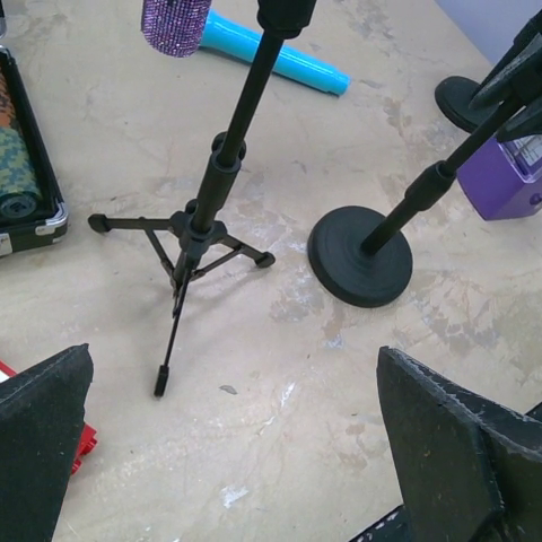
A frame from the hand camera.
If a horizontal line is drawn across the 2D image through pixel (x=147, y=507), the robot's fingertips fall above it.
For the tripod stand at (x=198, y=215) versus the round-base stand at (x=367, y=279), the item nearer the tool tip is the tripod stand.
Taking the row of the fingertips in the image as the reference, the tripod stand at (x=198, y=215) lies above it.
